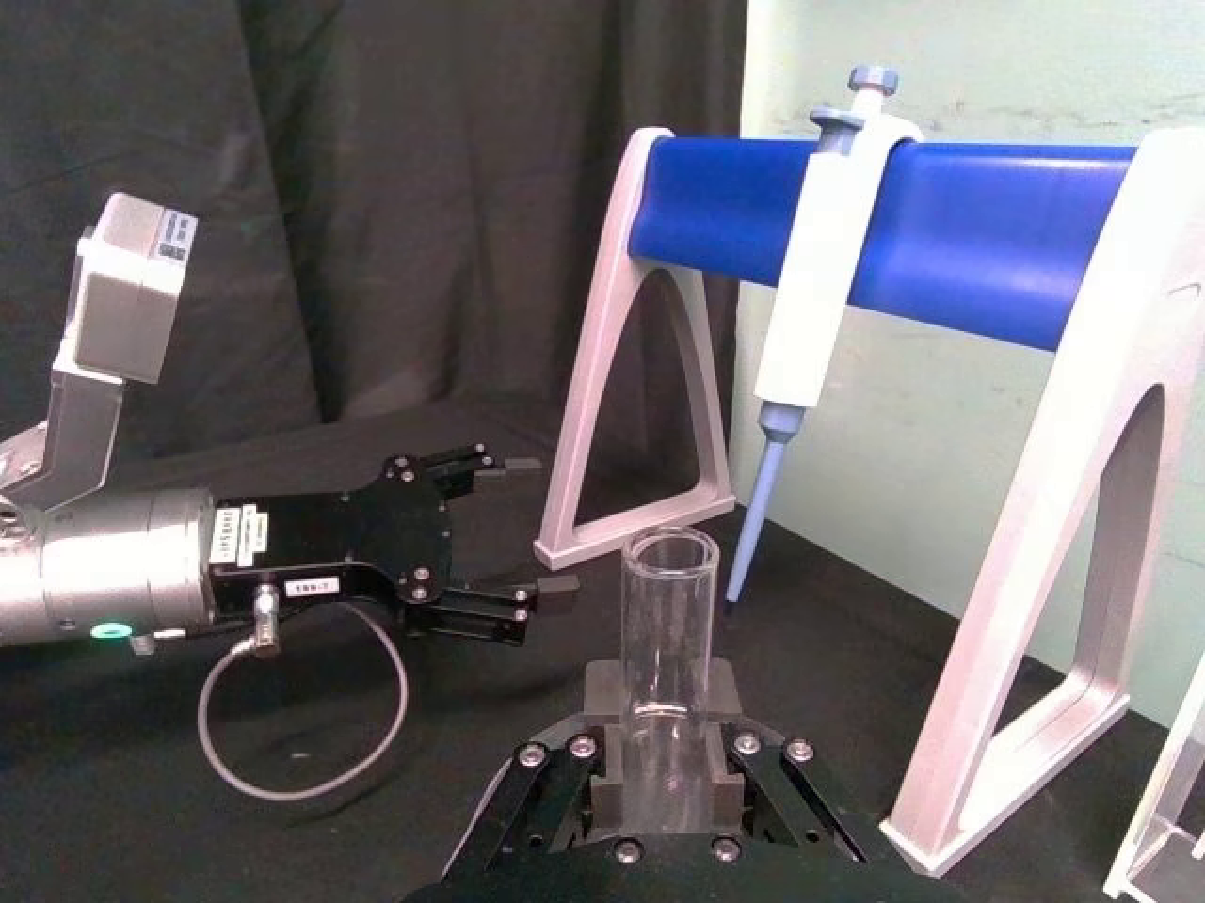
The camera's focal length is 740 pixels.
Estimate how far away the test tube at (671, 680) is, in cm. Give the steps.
Real size ≈ 1.6 cm
Edge pixels: (624, 680), (706, 680)
Size in pixels = 706 - 624 = 82 px
Depth = focal length × real size / size in pixels = 740 × 1.6 / 82 = 14.4 cm
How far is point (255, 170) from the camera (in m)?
0.612
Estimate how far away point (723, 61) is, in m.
0.757
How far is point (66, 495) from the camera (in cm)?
25.1
